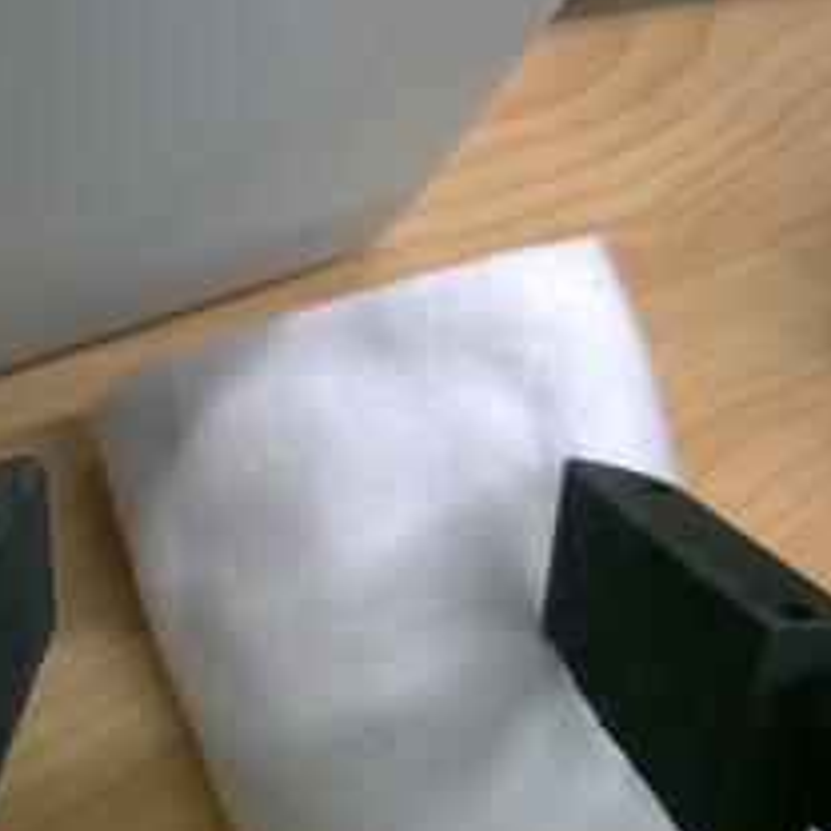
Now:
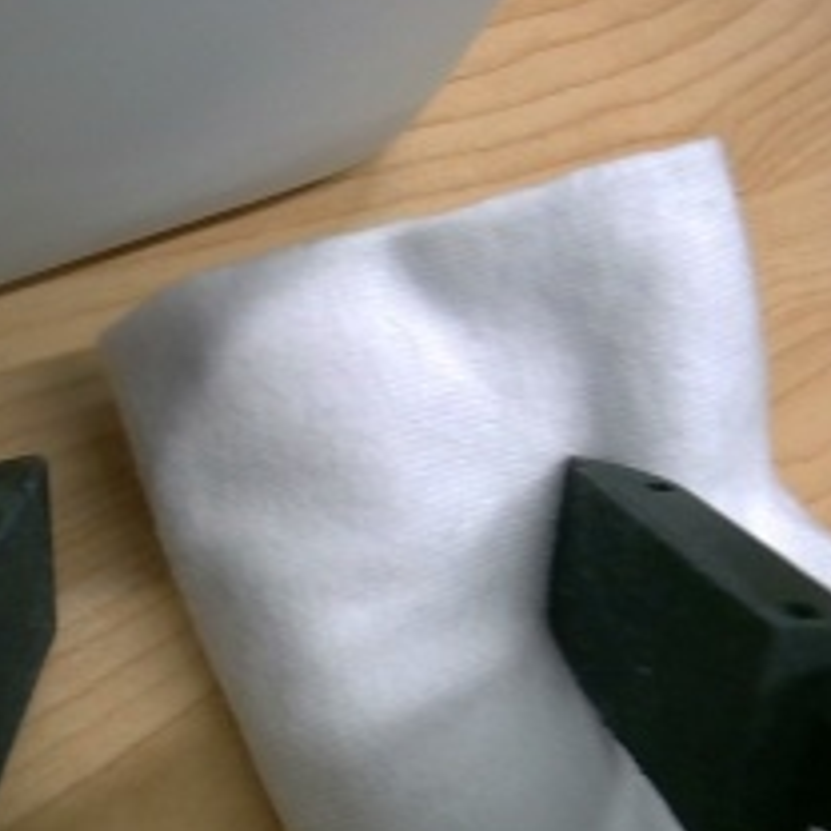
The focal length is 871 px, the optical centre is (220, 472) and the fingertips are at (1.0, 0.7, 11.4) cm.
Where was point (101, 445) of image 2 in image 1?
[91, 505]
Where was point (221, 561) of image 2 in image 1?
[192, 597]
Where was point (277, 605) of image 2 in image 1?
[236, 638]
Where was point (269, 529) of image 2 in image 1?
[229, 572]
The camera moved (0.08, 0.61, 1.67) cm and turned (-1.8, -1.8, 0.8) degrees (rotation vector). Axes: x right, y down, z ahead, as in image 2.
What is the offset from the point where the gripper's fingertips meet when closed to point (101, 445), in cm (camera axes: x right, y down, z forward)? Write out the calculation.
Same point in image 1: (91, 505)
Lens distortion: small
Without the rotation = (91, 505) rotated by (1.8, 1.8, -0.8) degrees = (119, 479)
Disparity in y = 479 - 445 = 34 px
Pixels from centre = 479 - 472 = 7 px
Depth = (focal length * move down - pixels from centre * move ahead) / disparity = (871 * 0.61 - 7 * 1.67) / 34 = (531.31 - 11.69) / 34 = 519.62 / 34 = 15.3 cm
Right of the camera = (x - centre x) * depth / focal length = (101 - 220) * 15.3 / 871 = -2.1 cm
Down from the camera = (y - centre y) * depth / focal length = (445 - 472) * 15.3 / 871 = -0.5 cm
Offset = (right, down, depth) - fingertips = (-2.1, -0.5, 15.3) - (1.0, 0.7, 11.4) = (-3.1, -1.2, 3.9) cm
Is that point where the fingertips would close? no
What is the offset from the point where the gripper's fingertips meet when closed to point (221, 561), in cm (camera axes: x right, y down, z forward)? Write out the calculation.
Same point in image 1: (192, 597)
Lens distortion: small
Without the rotation = (192, 597) rotated by (1.8, 1.8, -0.8) degrees = (221, 569)
Disparity in y = 569 - 561 = 8 px, too small to triangulate
Depth by eye ~ 11.8 cm
Right of the camera = (x - centre x) * depth / focal length = (221 - 220) * 11.8 / 871 = 0.0 cm
Down from the camera = (y - centre y) * depth / focal length = (561 - 472) * 11.8 / 871 = 1.2 cm
Offset = (right, down, depth) - fingertips = (0.0, 1.2, 11.8) - (1.0, 0.7, 11.4) = (-1.0, 0.5, 0.4) cm
Is that point where the fingertips would close? yes
